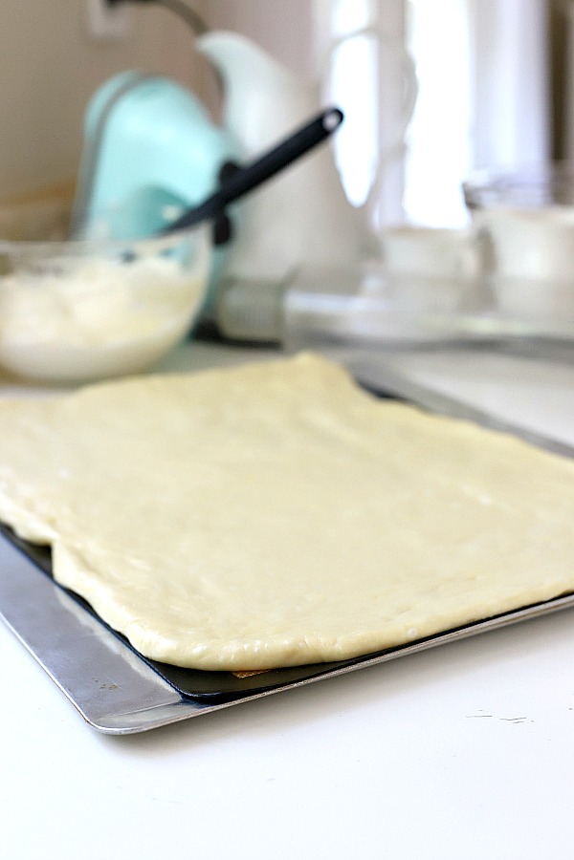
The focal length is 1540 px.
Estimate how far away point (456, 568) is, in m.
1.042
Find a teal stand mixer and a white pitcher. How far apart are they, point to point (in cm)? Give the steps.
Teal stand mixer: at (149, 161), depth ≈ 156.5 cm
White pitcher: at (301, 187), depth ≈ 157.0 cm
Offset in the image plane ≈ 15.7 cm
Depth offset = 157.0 - 156.5 = 0.5 cm
Total distance = √(offset in the image plane² + depth offset²) = √(15.7² + 0.5²) = 15.7 cm
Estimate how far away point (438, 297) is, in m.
1.462
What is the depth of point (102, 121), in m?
1.599
